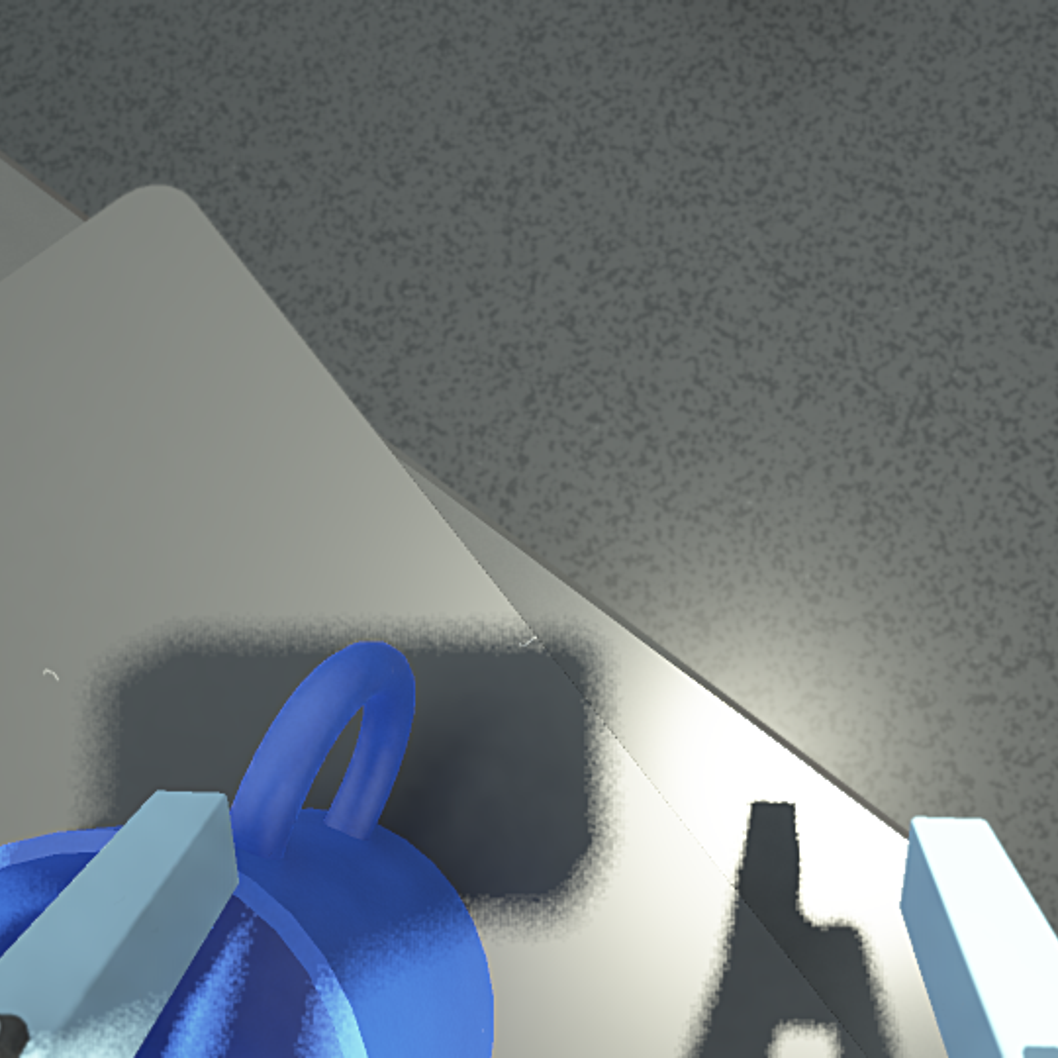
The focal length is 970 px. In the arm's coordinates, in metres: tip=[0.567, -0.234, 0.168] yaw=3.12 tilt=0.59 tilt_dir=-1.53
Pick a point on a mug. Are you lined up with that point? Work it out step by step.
Mug: pixel (316, 892)
Going straight down, the gripper lands at: (612, 820)
Error right in the picture ≈ -0.040 m
Error up in the picture ≈ -0.010 m
Picture right, in the arm's axes = (cos(yaw), sin(yaw)) = (cos(3.12), sin(3.12)) = (-1.000, 0.022)
Picture up, in the arm's axes = (-sin(yaw), cos(yaw)) = (-0.022, -1.000)
Move = error right * picture right + error up * picture up = -0.040 * (-1.000, 0.022) + (-0.010) * (-0.022, -1.000) = (0.040, 0.009) m
Target = tip + move = (0.567, -0.234) + (0.040, 0.009) = (0.607, -0.225) m
Length of the move = sqrt(0.040^2 + 0.009^2) = 0.041 m
Lined up (within 0.02 m)? 0.041 >= 0.02, so no
